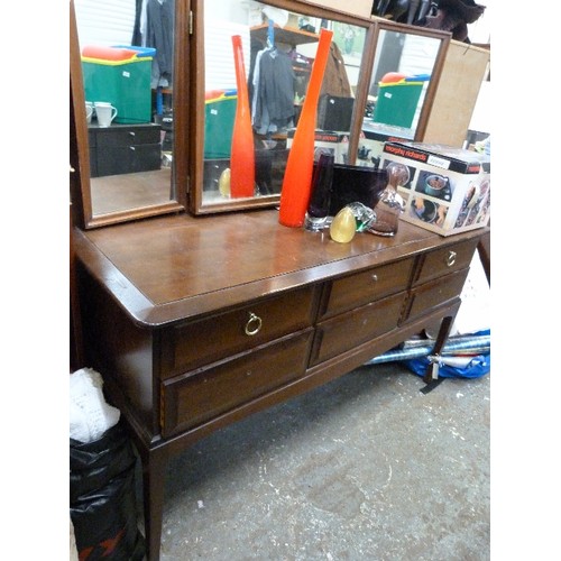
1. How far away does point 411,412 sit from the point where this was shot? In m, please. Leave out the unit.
1.833
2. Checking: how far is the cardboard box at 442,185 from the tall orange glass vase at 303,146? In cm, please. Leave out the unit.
41.2
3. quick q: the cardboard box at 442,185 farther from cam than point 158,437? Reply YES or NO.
YES
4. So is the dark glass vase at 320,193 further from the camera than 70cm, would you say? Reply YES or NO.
YES
